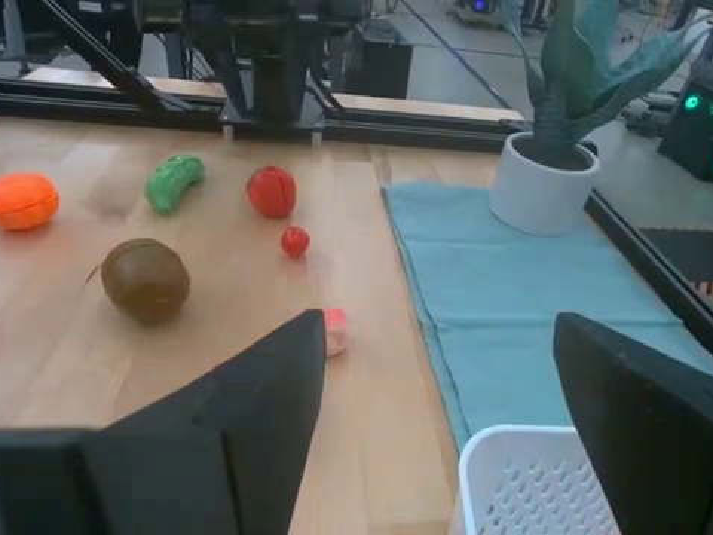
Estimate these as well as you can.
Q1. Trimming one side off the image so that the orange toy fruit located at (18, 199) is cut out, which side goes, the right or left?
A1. Left

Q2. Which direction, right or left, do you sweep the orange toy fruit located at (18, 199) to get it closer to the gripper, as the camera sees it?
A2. Right

